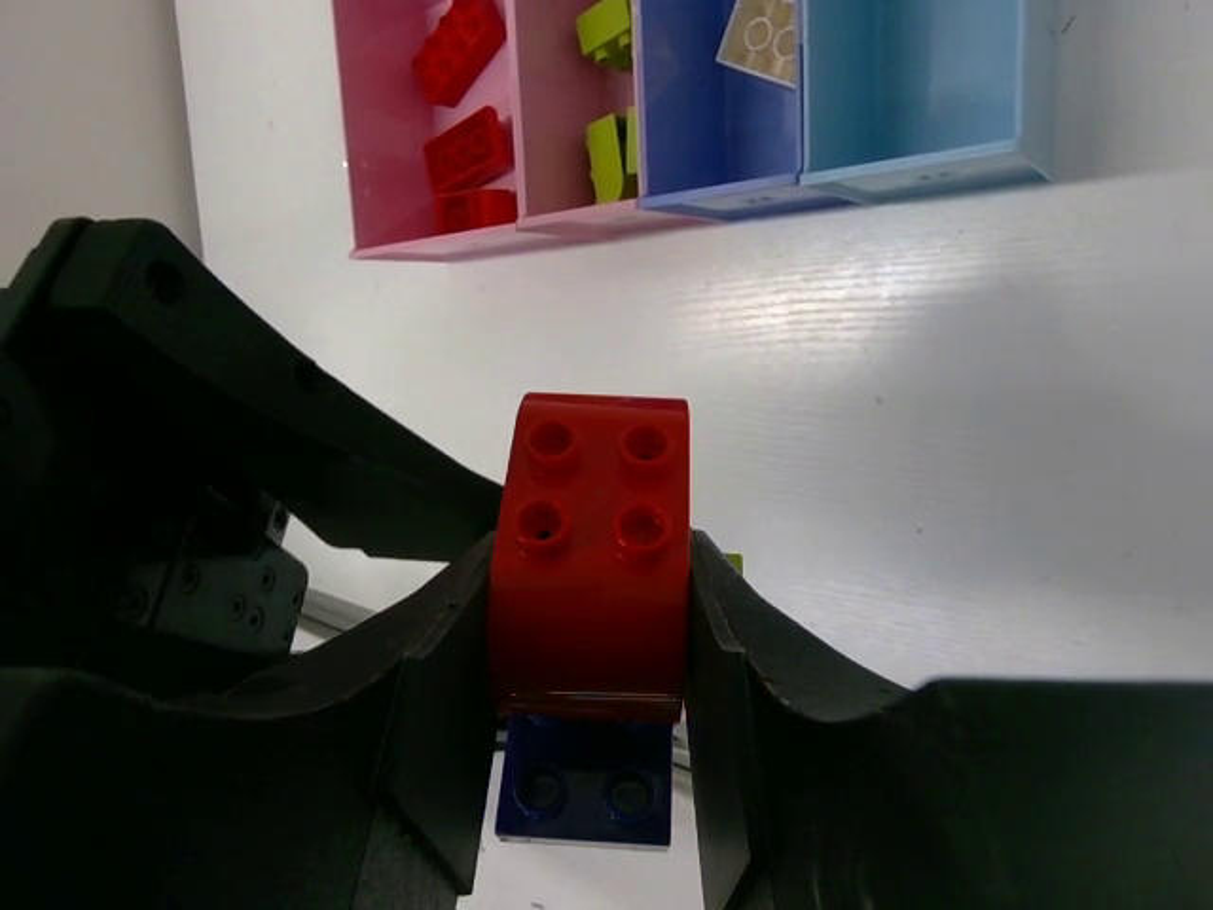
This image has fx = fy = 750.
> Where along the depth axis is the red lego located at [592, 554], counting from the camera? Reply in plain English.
Its depth is about 11.8 cm.
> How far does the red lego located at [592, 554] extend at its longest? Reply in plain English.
It's 5.5 cm long.
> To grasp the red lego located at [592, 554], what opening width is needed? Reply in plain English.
Something like 3.1 cm.
